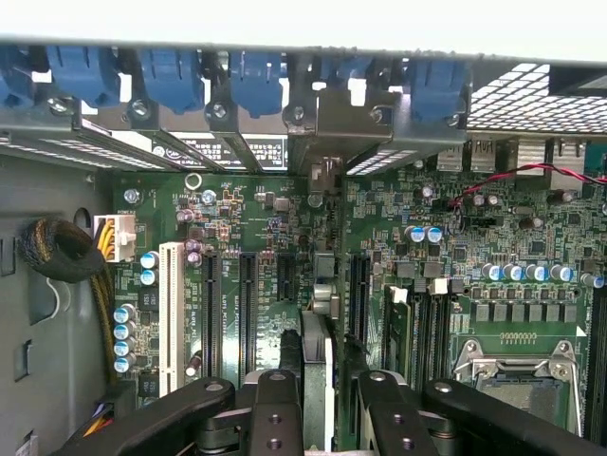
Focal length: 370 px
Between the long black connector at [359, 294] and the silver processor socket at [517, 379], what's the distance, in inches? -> 4.2 inches
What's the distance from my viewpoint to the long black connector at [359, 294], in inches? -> 8.0 inches
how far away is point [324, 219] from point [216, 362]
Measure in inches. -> 3.9 inches
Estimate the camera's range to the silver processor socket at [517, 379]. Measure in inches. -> 8.4 inches
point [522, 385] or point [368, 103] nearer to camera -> point [368, 103]
